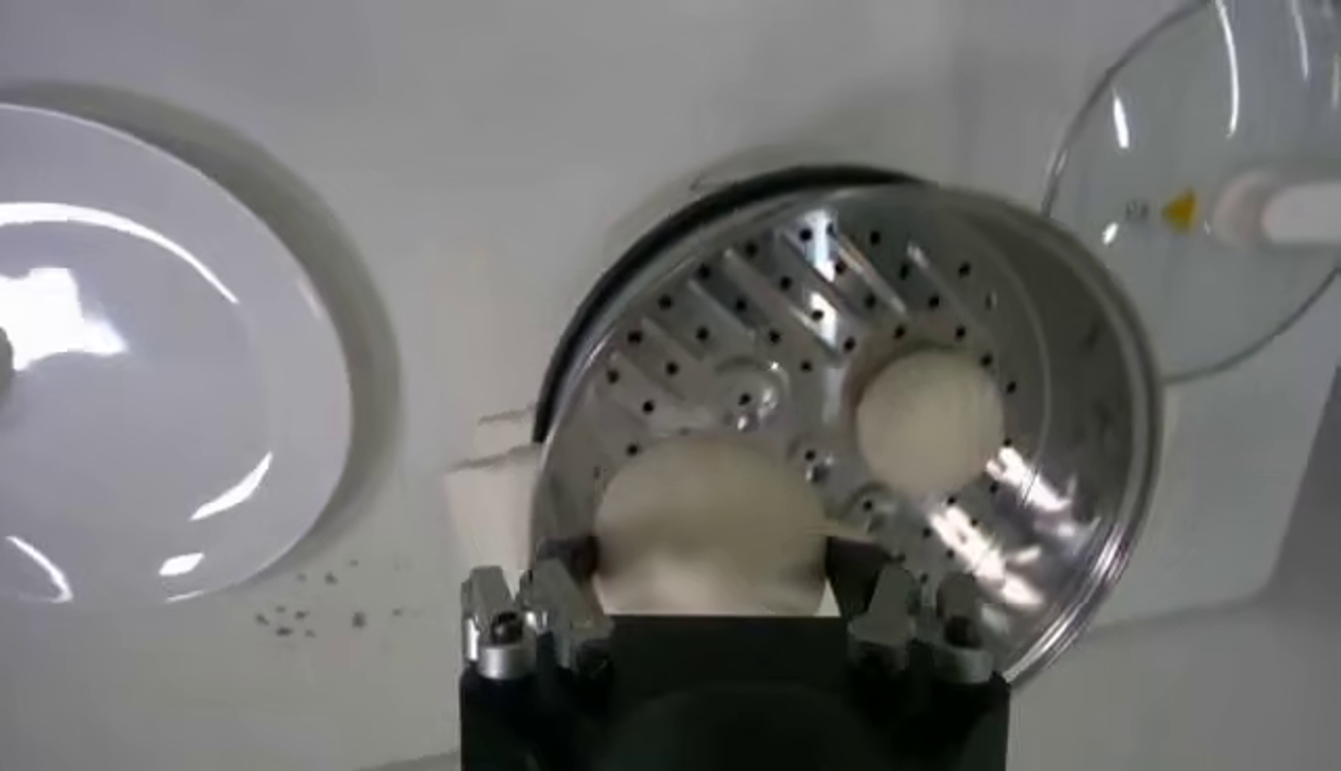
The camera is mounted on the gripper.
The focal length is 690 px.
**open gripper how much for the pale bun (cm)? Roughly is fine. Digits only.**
7

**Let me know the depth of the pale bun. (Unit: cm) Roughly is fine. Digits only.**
34

